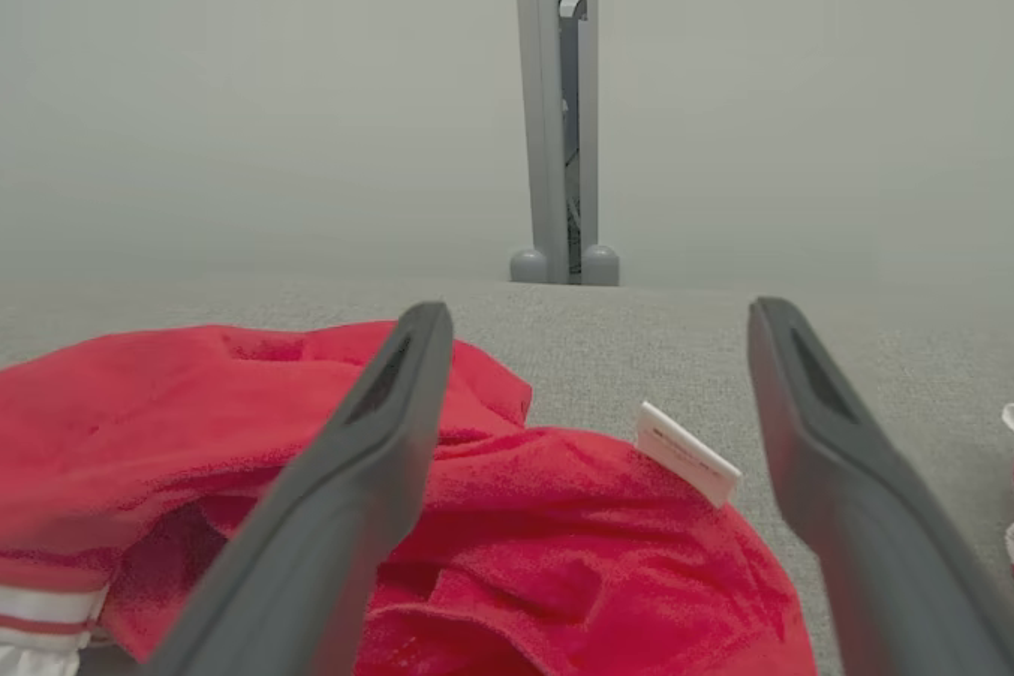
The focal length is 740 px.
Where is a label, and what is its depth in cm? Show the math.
Location: (667, 441)
Opposite edges: (637, 421), (733, 492)
Span in pixels = √((733 − 637)² + (492 − 421)²) = 119 px
Real span ≈ 2.6 cm
Distance = focal length × real span / span in pixels = 740 × 2.6 / 119 = 16.2 cm
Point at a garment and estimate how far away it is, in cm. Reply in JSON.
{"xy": [14, 520], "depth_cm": 18.6}
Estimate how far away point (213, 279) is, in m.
0.472
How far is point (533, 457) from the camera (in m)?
0.178
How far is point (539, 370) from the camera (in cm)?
36.5
